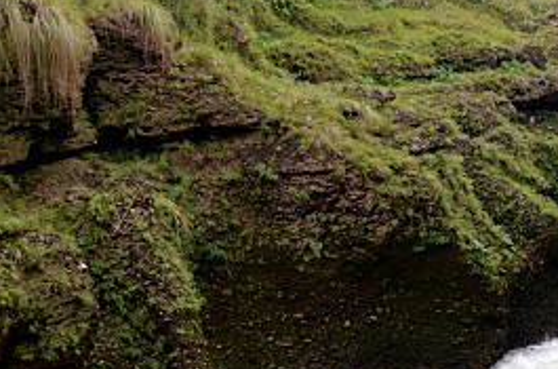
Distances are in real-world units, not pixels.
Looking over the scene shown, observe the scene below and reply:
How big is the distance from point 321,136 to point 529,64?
8.68m

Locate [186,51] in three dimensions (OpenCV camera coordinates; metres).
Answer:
(-1.01, -1.49, 9.61)

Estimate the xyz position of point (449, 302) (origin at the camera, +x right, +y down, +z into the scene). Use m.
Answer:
(1.97, 1.37, 9.35)

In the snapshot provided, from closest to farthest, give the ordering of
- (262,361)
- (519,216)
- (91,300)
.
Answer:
(91,300) → (262,361) → (519,216)

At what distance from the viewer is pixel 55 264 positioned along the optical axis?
7091 mm

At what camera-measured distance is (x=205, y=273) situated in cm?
846

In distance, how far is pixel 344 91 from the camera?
38.7 feet

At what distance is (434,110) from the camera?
39.4 feet

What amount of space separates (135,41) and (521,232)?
532cm

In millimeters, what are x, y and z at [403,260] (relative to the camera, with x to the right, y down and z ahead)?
(1410, 860, 9242)

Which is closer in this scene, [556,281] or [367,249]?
[367,249]

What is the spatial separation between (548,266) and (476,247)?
1740 millimetres

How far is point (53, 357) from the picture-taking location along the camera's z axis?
21.6 ft

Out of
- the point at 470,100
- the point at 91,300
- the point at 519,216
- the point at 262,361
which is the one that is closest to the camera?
the point at 91,300

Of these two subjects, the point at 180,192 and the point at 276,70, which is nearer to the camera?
the point at 180,192

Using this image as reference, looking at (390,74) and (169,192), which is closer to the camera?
(169,192)

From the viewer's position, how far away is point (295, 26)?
14260mm

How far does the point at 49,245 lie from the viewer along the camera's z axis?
23.6 feet

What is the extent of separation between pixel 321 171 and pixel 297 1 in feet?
20.7

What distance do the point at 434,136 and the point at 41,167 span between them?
5266 millimetres

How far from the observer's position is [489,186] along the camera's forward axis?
35.8 feet

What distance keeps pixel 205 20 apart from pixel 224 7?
1450 millimetres

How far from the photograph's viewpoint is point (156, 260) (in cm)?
780
